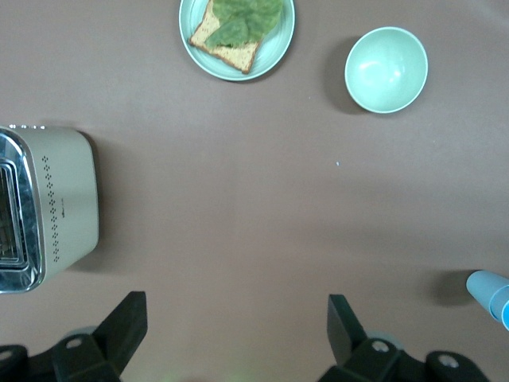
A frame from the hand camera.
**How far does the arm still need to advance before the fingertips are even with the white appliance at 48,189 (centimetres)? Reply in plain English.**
30.1 centimetres forward.

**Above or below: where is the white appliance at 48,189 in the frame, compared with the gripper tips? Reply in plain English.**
In the frame, the white appliance at 48,189 is above the gripper tips.

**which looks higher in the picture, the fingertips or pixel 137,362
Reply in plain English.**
The fingertips are higher in the picture.

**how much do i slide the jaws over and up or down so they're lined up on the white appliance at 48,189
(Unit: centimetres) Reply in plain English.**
About 30.4 centimetres to the left and 4.4 centimetres up.

